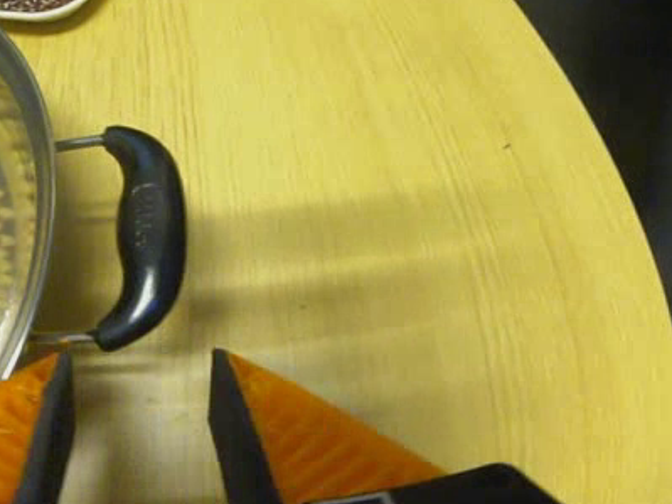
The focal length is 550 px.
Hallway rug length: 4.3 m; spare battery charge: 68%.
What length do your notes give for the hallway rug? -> The hallway rug is listed as 4.3 m long.
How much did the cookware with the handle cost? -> I can't tell its price from the photo.
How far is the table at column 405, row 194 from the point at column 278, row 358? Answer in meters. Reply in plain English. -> About 0.099 meters apart.
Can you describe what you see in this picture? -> A round-edged, light wooden table holds a metal-rimmed piece of cookware with a black side handle at the left and part of a small dish at the top left, with my orange and black gripper fingers in the foreground.
